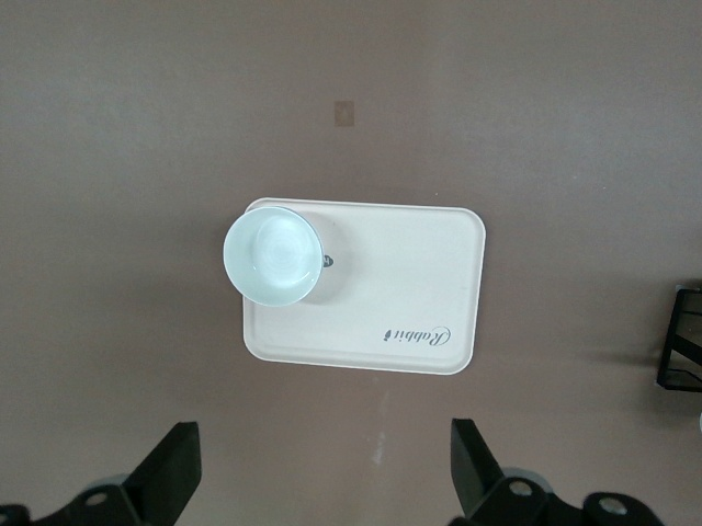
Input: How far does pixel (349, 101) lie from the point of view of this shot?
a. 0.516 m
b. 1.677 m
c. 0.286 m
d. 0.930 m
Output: a
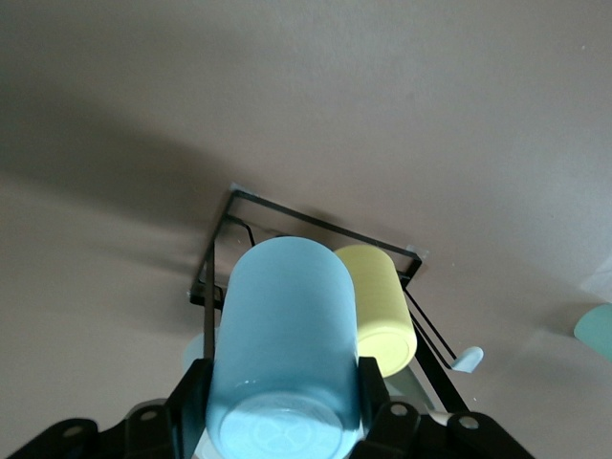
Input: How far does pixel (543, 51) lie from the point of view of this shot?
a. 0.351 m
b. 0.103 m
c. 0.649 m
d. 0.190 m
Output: a
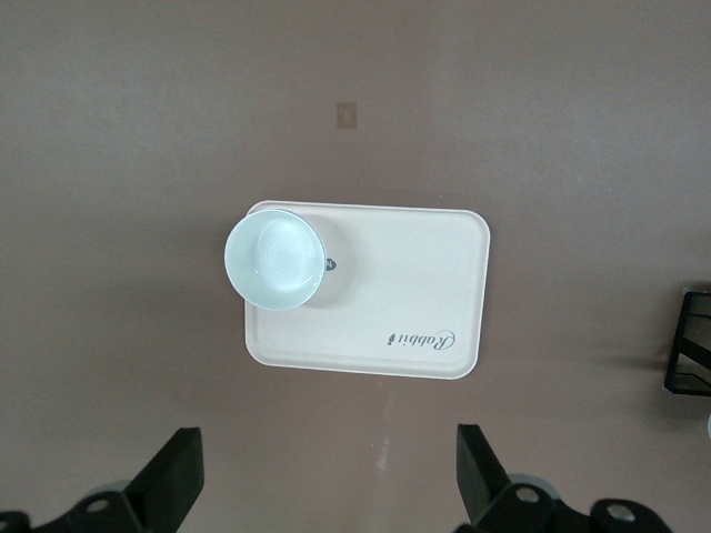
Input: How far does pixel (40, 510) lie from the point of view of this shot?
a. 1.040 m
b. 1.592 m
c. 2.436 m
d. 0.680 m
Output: d
